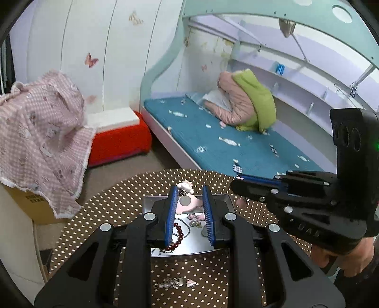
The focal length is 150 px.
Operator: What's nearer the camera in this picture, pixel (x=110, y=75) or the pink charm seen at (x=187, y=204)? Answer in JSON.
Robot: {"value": "pink charm seen at (x=187, y=204)"}
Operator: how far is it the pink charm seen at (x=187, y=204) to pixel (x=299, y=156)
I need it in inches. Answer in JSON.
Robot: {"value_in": 59.7}
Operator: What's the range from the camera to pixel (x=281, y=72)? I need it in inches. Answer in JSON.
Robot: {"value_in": 45.6}
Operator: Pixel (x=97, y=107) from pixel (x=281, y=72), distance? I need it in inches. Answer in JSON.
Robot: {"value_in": 74.6}
